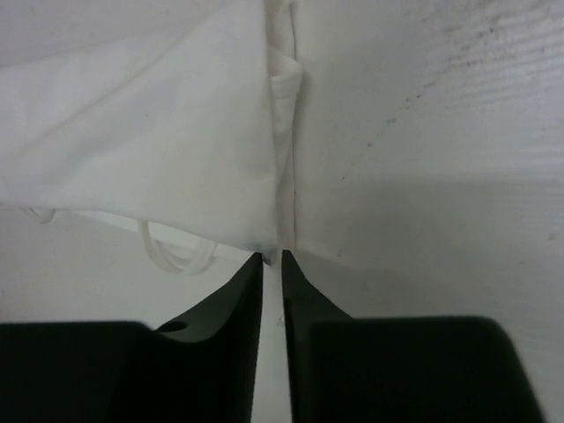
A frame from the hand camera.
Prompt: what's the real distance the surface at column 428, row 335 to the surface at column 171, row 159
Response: It's about 6.3 in.

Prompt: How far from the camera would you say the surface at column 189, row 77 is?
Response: Maybe 6.0 in.

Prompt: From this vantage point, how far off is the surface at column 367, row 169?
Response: Roughly 5.4 in.

